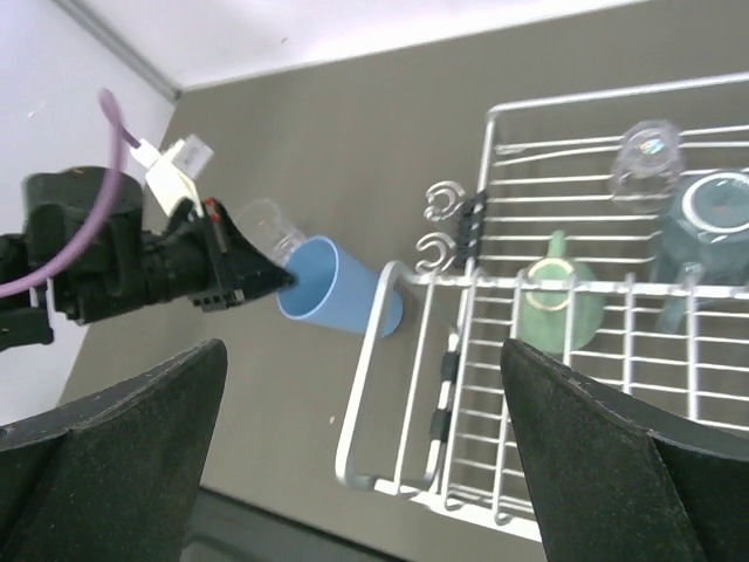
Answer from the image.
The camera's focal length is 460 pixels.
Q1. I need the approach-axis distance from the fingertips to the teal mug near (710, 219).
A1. The teal mug near (710, 219) is 15.7 centimetres ahead.

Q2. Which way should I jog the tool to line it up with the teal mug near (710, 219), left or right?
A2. Right, I think.

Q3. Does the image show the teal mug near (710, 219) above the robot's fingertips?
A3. Yes.

